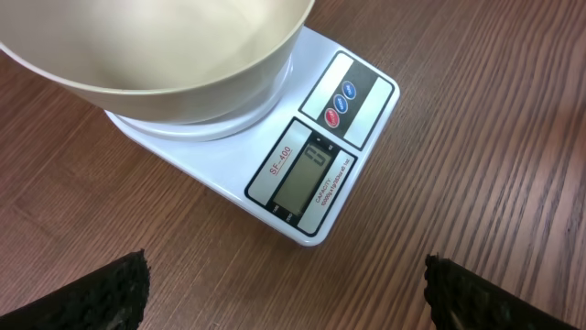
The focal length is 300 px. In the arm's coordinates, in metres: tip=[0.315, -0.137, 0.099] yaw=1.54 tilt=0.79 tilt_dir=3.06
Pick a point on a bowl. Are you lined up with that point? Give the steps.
Bowl: at (184, 64)
Spot straight below the gripper: (283, 270)
Error right in the image ≈ -0.071 m
Error up in the image ≈ 0.133 m
Image right, in the arm's axes = (cos(yaw), sin(yaw)) = (cos(1.54), sin(1.54)) = (0.031, 1.000)
Image up, in the arm's axes = (-sin(yaw), cos(yaw)) = (-1.000, 0.031)
Move = error right × image right + error up × image up = -0.071 × (0.031, 1.000) + 0.133 × (-1.000, 0.031) = (-0.135, -0.067) m
Goal = tip + move = (0.315, -0.137) + (-0.135, -0.067) = (0.180, -0.204) m
Distance to move = √((-0.135)² + (-0.067)²) = 0.151 m
Lined up (within 0.02 m)? 0.151 ≥ 0.02, so no
